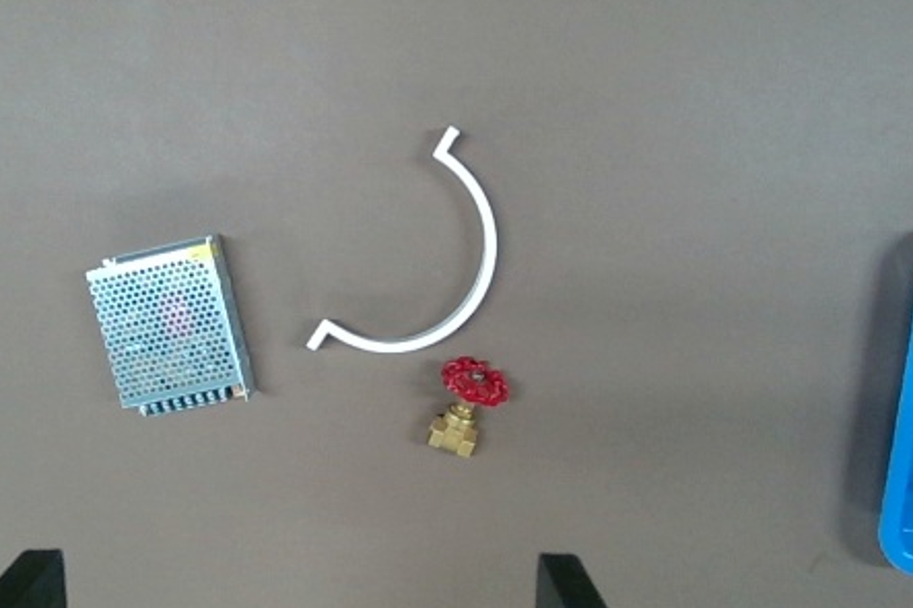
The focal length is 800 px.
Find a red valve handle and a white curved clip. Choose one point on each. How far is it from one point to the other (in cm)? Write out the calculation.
Red valve handle: at (470, 378), depth ≈ 60.0 cm
White curved clip: at (328, 328), depth ≈ 61.4 cm
Offset across the image ≈ 11.3 cm
Depth offset = 61.4 - 60.0 = 1.4 cm
Total distance = √(offset across the image² + depth offset²) = √(11.3² + 1.4²) = 11.4 cm
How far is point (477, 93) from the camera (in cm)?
60.2
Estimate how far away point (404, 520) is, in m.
0.650
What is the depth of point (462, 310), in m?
0.609
